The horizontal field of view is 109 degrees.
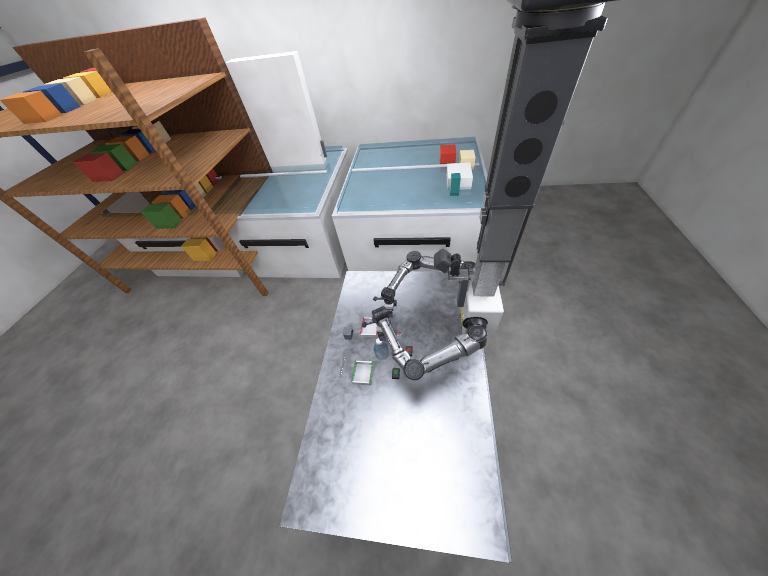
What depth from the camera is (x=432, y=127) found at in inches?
142.51

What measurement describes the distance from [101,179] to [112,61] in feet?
3.864

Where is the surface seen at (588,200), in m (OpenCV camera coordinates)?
(2.808, -1.201, 3.737)

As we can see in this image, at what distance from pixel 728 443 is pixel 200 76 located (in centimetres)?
513.7

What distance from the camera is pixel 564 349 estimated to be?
2.447 metres

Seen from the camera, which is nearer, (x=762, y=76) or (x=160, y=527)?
(x=160, y=527)

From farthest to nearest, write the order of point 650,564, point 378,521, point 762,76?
point 762,76, point 650,564, point 378,521

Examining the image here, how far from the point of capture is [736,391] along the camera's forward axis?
2094 mm

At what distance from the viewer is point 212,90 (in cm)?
265.0

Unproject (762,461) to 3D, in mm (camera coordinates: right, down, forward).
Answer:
(2529, 1159, 1818)

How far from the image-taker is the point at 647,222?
3.348m

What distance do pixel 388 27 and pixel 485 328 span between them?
11.097ft

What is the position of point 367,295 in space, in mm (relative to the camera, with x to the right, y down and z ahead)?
(-125, 57, 2058)

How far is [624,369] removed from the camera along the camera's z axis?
228.4 centimetres

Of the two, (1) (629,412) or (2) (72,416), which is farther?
(2) (72,416)

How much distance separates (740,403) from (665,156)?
2.997m

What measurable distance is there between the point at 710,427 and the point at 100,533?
446.1 centimetres

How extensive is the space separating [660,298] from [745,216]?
103.4 centimetres

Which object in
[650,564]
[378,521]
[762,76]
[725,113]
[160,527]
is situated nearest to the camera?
[378,521]

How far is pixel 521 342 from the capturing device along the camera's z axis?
2.533 m

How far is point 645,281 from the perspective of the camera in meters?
2.811

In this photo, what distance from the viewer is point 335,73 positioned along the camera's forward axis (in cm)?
327.8

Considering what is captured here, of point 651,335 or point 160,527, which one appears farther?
point 651,335
